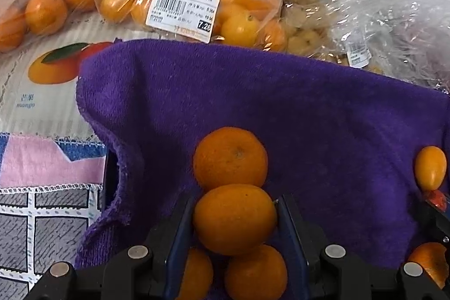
Suppose the image is mirrored across its horizontal midline. Is the purple towel at 327,110 then left or right of centre? Right.
To put the purple towel at 327,110 at the image centre by turning the camera, should the camera turn left or right? Right.
